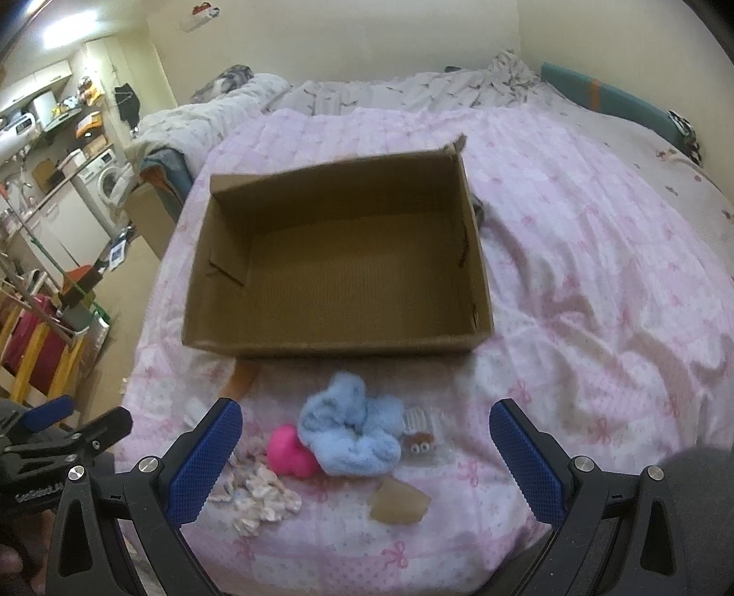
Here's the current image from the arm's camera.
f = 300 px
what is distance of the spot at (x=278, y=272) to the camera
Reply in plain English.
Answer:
The depth is 37 cm.
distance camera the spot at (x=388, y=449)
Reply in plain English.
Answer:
That's 20 cm.
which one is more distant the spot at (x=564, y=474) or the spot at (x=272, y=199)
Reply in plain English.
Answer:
Probably the spot at (x=272, y=199).
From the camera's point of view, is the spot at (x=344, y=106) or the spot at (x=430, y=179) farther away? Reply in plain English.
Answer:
The spot at (x=344, y=106) is further.
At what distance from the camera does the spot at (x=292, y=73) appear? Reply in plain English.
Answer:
I'd say 129 cm.
